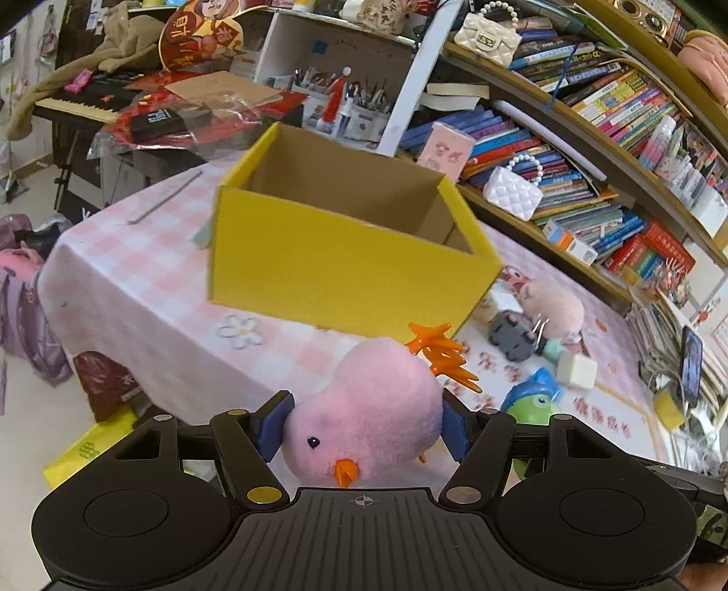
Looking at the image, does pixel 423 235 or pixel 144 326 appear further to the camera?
pixel 423 235

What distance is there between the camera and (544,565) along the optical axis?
0.04 meters

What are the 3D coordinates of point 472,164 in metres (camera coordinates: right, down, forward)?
(0.244, -0.342, 0.699)

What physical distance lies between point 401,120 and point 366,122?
0.19 m

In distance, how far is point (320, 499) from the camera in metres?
0.06

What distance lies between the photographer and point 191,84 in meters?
0.58

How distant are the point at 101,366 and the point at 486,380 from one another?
90.1cm

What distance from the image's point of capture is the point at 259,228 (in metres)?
0.24

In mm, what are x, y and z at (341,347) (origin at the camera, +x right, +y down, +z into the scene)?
(-22, 31, 305)

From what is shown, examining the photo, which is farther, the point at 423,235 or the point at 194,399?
the point at 423,235

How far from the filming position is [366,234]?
0.25 metres

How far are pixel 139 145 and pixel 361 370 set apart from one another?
1.969 ft

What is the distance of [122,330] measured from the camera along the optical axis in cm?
28.4

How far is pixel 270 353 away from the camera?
0.27 metres

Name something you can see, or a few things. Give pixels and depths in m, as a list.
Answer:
- pink checked tablecloth [136,272]: 0.273 m
- pink plush chick [364,436]: 0.111 m
- yellow box [355,267]: 0.273 m

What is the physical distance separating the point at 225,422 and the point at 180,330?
0.649 ft

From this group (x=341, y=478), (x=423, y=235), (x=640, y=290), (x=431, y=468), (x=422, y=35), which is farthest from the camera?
(x=640, y=290)

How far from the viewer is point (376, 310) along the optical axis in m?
0.30
